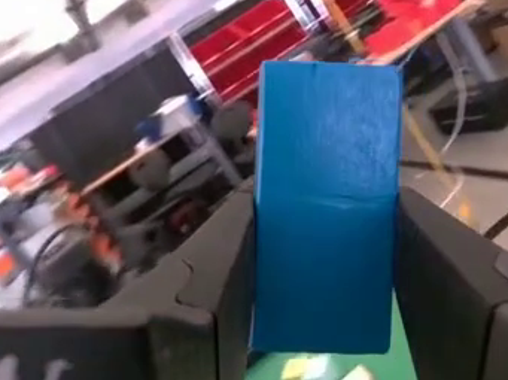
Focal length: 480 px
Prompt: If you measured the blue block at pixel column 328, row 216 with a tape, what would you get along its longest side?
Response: Probably 5.7 centimeters.

